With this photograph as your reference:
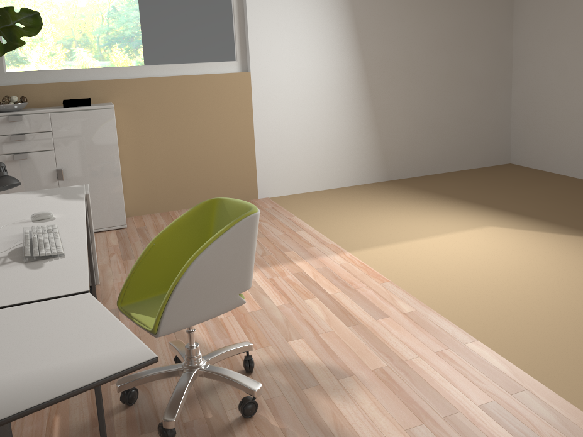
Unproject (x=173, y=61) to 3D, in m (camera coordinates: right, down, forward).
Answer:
(-1.13, -1.50, 5.21)

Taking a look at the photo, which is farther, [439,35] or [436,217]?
[439,35]

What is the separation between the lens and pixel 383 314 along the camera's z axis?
10.3ft

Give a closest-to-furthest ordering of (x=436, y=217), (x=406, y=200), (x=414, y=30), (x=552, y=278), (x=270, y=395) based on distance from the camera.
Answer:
1. (x=270, y=395)
2. (x=552, y=278)
3. (x=436, y=217)
4. (x=406, y=200)
5. (x=414, y=30)

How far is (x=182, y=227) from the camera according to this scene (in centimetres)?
246

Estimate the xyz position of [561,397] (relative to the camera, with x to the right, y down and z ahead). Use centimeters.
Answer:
(111, 73, 235)

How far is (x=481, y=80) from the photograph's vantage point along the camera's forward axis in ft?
20.9

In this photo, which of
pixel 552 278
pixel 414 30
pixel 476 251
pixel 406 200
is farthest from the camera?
pixel 414 30

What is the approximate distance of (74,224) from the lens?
2650 mm

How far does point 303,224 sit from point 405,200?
1.21 m

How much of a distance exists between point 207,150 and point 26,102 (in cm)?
166

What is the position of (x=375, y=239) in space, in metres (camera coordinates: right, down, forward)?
(0.65, 0.16, 4.35)

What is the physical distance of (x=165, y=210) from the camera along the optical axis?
5.44 meters

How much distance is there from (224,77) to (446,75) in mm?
2616

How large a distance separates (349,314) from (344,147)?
3106 mm

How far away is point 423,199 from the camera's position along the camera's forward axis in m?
5.41

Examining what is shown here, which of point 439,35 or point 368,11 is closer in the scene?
point 368,11

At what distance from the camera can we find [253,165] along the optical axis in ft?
18.5

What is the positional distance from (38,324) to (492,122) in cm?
603

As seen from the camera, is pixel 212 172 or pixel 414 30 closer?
pixel 212 172

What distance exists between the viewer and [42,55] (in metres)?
4.81

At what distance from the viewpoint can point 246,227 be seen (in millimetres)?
2280

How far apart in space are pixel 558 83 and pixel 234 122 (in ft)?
11.7
